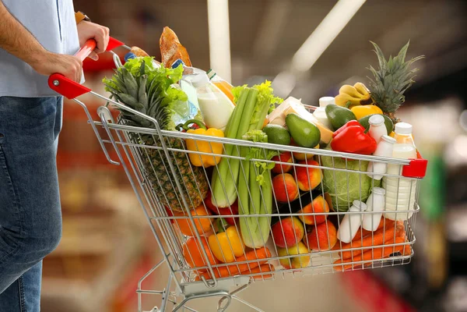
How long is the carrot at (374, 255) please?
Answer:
0.20 metres.
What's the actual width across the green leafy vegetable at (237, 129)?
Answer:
0.08 metres.
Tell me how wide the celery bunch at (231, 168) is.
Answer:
0.11 metres.
